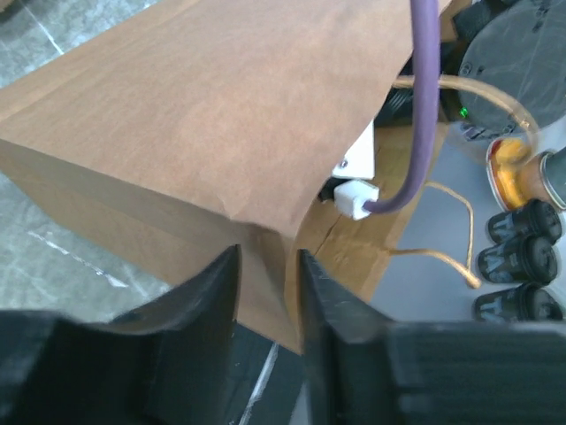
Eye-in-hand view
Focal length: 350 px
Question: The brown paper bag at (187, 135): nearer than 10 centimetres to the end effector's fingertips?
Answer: Yes

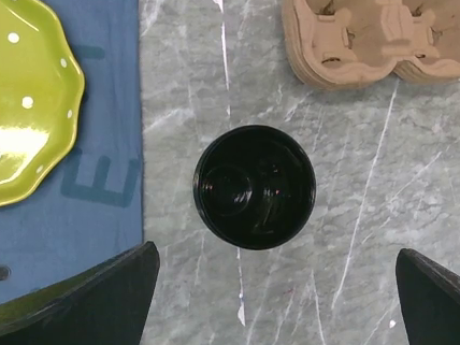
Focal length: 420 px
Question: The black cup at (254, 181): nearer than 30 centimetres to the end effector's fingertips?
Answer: Yes

